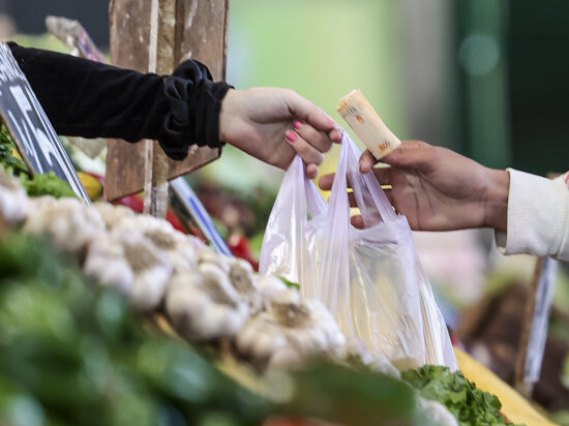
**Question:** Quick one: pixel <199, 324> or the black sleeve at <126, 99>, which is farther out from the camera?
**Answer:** the black sleeve at <126, 99>

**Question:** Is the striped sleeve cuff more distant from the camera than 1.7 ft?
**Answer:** Yes.

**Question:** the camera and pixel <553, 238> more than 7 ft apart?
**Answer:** No.

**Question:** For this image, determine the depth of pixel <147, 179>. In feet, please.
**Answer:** Estimated at 4.2 ft.

